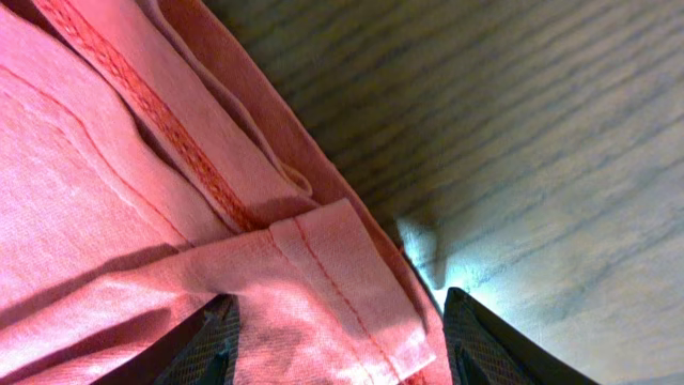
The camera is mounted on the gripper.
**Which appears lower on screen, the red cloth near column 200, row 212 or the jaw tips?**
the jaw tips

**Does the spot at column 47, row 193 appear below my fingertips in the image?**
no

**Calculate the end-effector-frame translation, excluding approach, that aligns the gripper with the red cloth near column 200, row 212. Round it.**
0.04 m left / 0.03 m up

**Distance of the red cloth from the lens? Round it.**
~0.09 m

